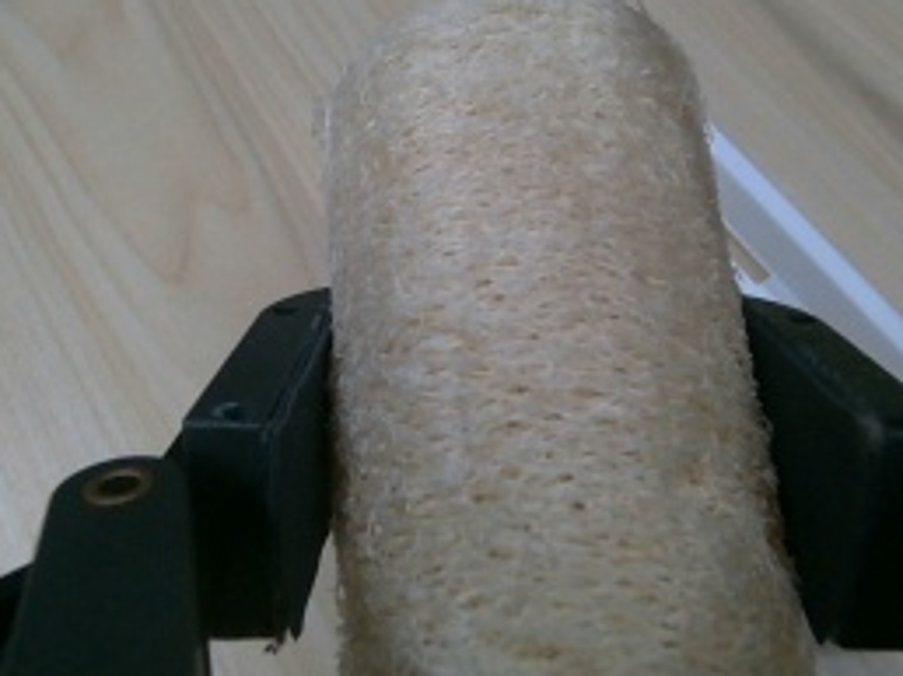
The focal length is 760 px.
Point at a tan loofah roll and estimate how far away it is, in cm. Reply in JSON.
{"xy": [565, 576], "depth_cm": 6.4}
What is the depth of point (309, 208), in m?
0.187
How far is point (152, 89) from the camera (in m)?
0.203
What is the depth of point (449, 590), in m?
0.066
